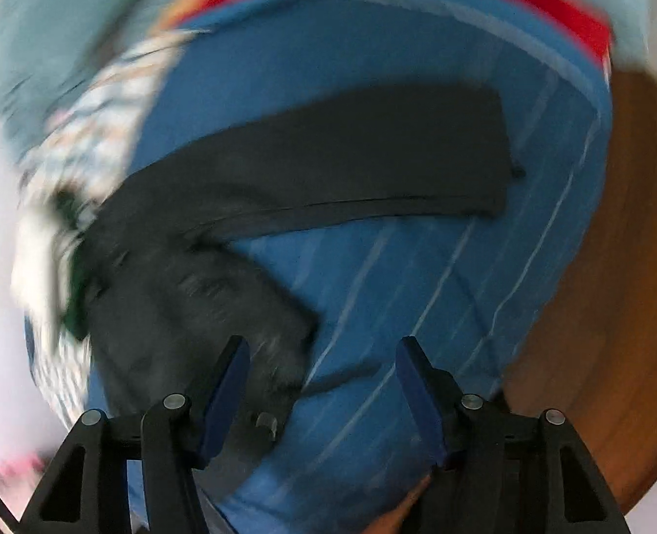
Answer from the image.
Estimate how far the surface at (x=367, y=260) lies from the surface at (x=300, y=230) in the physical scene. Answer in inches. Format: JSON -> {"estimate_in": 3.4}
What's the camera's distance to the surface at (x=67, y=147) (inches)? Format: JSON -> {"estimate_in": 22.7}
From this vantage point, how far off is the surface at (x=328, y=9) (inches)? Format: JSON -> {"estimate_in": 12.6}
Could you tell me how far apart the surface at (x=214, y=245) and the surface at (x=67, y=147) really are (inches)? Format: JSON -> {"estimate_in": 27.5}
